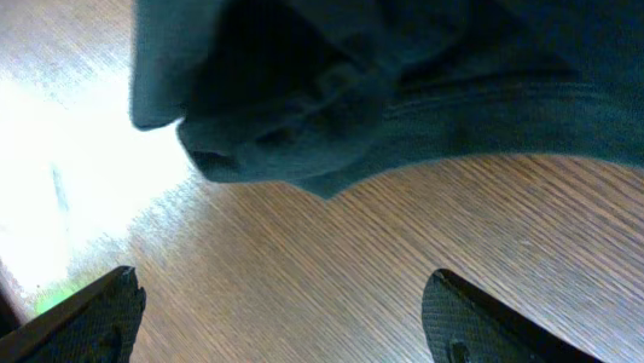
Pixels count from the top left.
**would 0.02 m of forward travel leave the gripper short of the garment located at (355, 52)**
yes

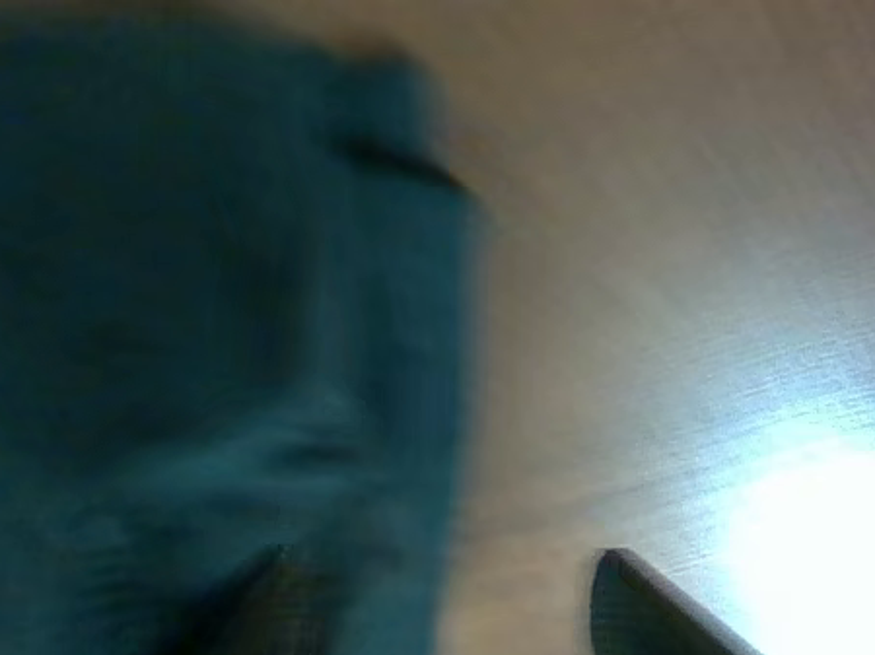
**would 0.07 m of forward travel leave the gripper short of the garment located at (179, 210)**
yes

